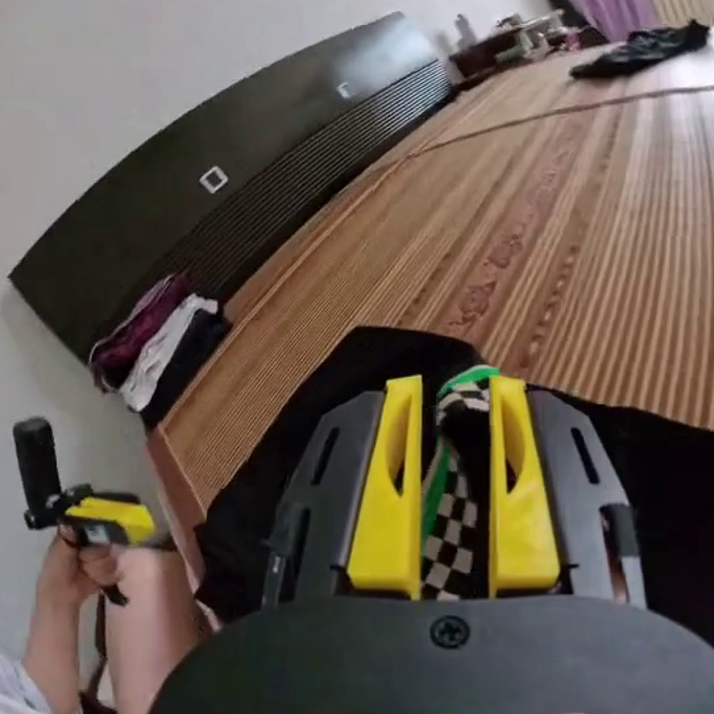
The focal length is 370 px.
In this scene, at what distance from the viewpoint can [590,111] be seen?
24.27 inches

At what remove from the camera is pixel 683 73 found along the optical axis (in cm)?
50.1

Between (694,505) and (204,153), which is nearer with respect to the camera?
(694,505)

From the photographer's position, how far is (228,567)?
398mm

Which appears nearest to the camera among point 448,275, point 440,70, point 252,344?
point 448,275

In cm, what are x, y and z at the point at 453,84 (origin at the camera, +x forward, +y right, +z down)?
(180.3, 49.2, -161.5)

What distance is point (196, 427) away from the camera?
738 millimetres

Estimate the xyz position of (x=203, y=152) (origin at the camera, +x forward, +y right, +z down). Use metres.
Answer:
(1.263, -0.620, -0.750)

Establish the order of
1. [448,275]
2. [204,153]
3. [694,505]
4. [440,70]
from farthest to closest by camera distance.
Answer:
[440,70] → [204,153] → [448,275] → [694,505]

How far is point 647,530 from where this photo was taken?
0.603 feet

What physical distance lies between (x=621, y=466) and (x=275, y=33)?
1.985 metres

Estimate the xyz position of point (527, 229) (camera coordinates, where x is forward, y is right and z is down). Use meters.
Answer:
(0.486, 0.245, -0.189)

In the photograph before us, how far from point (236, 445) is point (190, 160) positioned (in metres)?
1.161

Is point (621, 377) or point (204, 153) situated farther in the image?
point (204, 153)

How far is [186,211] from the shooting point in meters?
1.275

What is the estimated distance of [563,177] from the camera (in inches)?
20.29

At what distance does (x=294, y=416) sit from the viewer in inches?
20.30

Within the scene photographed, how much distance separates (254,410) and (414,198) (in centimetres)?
58.0

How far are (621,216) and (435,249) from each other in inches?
12.22

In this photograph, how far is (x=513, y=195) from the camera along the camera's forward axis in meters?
0.576

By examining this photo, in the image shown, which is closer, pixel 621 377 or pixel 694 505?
pixel 694 505

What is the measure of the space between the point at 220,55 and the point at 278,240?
2.805ft

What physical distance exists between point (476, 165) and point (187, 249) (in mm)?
1052
